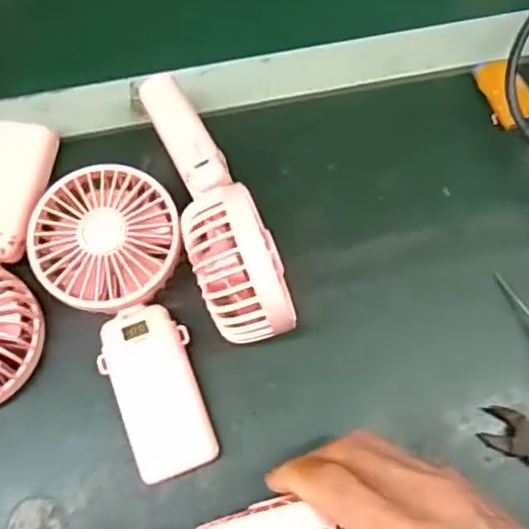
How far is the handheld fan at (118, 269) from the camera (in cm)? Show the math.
Endpoints: (70, 172), (213, 459)
Actual size ≈ 19.3 cm
Size in pixels = √((213 − 70)² + (459 − 172)²) = 321 px
Focal length ≈ 620 px
Depth = focal length × actual size / size in pixels = 620 × 19.3 / 321 = 37.3 cm
